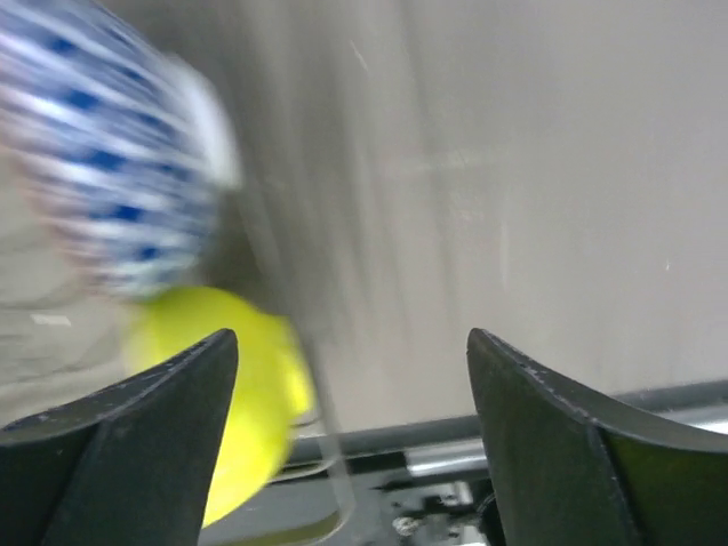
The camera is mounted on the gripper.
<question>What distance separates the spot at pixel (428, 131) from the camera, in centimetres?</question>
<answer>25.0 cm</answer>
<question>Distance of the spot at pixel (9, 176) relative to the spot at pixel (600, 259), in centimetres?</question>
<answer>35.4 cm</answer>
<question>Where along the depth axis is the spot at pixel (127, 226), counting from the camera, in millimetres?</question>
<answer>155 mm</answer>
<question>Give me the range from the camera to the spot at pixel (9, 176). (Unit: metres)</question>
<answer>0.250 m</answer>
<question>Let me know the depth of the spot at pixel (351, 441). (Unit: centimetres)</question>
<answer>32.9 cm</answer>
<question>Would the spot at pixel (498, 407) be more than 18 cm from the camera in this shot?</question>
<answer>No</answer>
